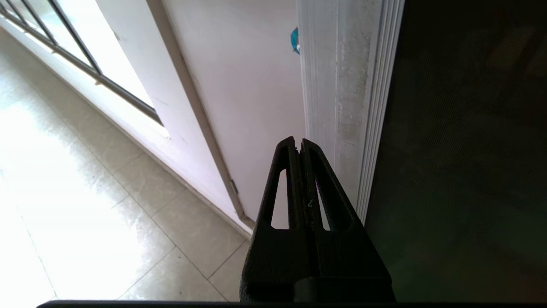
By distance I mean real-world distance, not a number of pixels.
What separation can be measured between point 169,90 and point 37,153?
2.08m

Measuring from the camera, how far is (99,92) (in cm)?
198.9

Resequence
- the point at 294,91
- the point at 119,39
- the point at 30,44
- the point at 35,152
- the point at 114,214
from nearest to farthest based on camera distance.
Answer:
the point at 294,91 < the point at 119,39 < the point at 114,214 < the point at 35,152 < the point at 30,44

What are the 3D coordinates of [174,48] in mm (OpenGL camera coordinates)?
(-284, 297, -786)

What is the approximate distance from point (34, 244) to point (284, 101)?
6.384 feet

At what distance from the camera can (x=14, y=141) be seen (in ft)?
8.02

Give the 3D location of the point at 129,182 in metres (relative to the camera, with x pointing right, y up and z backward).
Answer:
(-1.003, -0.198, -1.912)

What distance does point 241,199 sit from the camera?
4.115ft

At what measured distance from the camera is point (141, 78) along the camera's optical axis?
1.11 meters

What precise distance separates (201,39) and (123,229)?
1417mm

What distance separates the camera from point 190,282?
1380 millimetres

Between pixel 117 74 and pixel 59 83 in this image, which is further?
pixel 59 83

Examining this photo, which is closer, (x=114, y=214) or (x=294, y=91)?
(x=294, y=91)

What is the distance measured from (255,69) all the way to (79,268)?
63.51 inches

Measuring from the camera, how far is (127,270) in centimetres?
146.9

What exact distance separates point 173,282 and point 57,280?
0.68m

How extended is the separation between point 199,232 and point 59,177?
129.6cm

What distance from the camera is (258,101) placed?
0.67 m

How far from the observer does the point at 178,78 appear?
83.8 cm

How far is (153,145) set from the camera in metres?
1.79

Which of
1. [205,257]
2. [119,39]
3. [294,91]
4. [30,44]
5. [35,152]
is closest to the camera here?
[294,91]

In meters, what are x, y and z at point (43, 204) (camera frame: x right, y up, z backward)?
(-1.585, -0.350, -1.883)

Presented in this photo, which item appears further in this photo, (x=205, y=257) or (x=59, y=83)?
(x=59, y=83)
